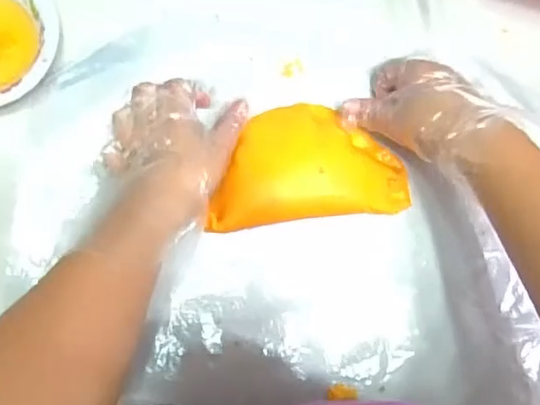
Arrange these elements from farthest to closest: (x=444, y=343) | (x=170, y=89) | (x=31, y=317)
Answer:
(x=444, y=343) > (x=170, y=89) > (x=31, y=317)

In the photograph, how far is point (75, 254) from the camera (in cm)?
33.4

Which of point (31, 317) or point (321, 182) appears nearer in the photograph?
point (31, 317)

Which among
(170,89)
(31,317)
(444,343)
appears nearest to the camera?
(31,317)

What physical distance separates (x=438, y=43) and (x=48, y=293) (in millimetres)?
380

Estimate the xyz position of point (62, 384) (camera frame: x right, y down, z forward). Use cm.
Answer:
(-10.9, 9.6, 29.1)

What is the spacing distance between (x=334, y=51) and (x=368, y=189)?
4.95 inches

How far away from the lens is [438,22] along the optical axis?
0.490m

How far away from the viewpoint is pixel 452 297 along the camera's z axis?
47.8 cm

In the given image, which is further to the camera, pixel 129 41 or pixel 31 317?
pixel 129 41

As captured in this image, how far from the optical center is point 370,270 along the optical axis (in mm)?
488

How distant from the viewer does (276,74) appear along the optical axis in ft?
1.568

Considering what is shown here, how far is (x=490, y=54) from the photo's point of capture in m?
0.492

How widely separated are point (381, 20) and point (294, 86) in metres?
0.099

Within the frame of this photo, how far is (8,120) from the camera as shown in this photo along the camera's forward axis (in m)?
0.449

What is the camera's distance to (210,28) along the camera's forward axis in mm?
481

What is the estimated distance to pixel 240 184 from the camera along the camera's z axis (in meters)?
0.439

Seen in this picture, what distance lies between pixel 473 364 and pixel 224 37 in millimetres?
361

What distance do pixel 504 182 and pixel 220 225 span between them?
216 mm

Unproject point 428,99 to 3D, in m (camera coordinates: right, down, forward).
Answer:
(0.119, -0.077, 0.404)

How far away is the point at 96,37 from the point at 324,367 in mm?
337

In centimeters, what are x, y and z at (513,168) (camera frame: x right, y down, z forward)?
(15.6, -2.2, 34.3)

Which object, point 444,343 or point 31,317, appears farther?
point 444,343
